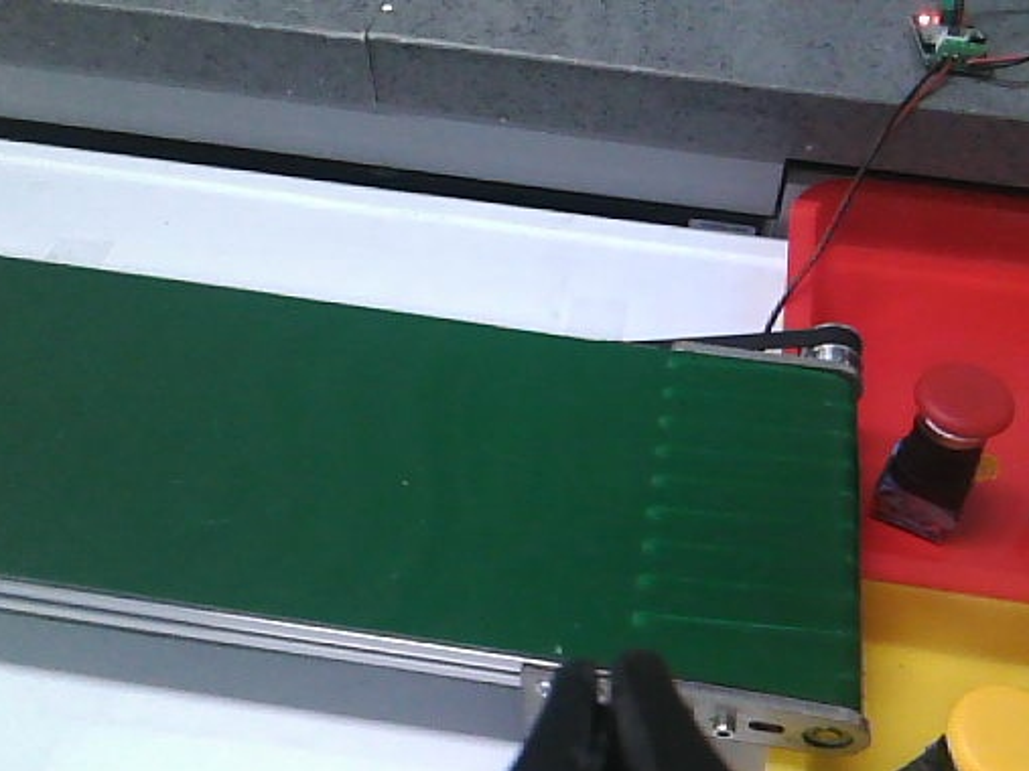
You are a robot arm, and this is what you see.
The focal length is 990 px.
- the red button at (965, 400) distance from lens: 39.6cm
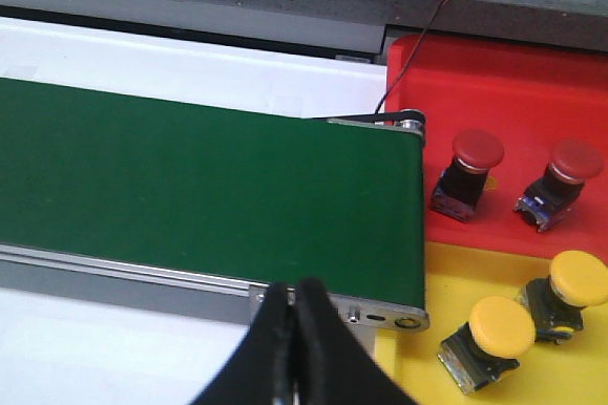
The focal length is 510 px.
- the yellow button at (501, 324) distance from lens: 30.1cm
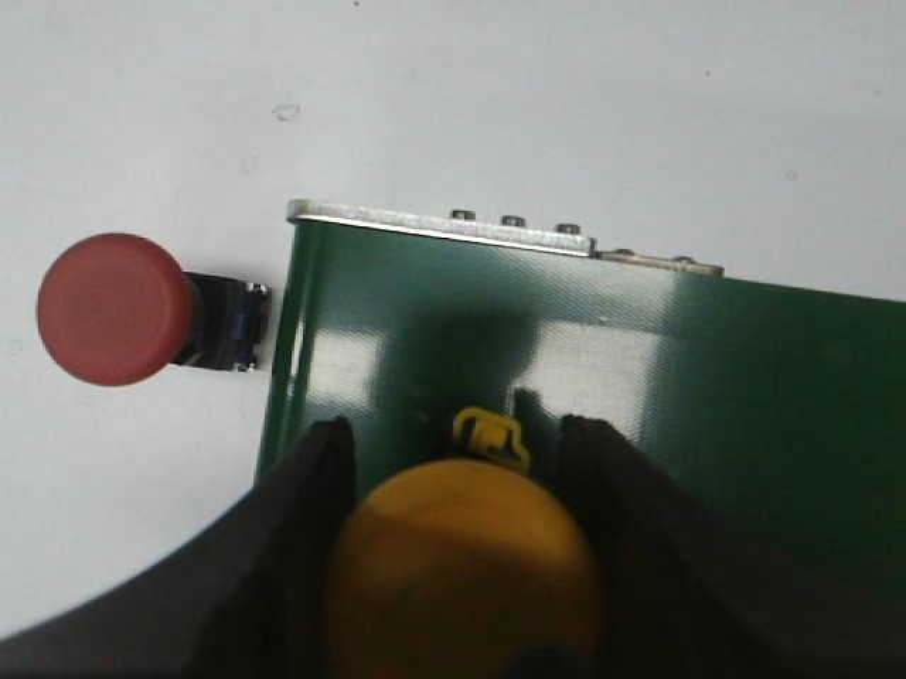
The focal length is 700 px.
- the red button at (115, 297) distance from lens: 17.6cm
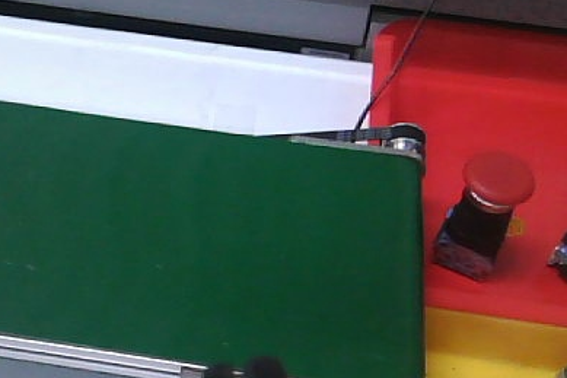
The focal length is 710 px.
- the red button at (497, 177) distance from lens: 38.7cm
